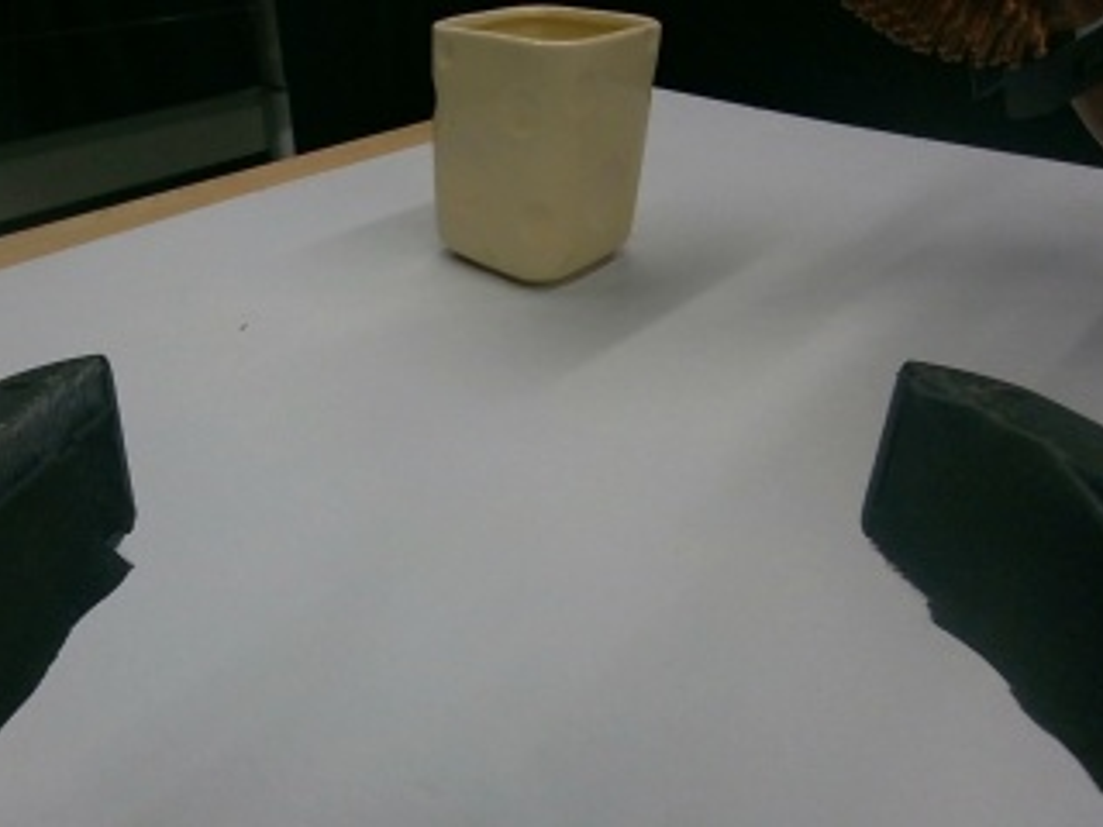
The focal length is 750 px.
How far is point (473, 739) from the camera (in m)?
0.18
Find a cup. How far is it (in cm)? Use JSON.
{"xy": [542, 67], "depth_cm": 29.9}
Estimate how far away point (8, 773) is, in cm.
17.0
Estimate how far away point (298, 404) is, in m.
0.29
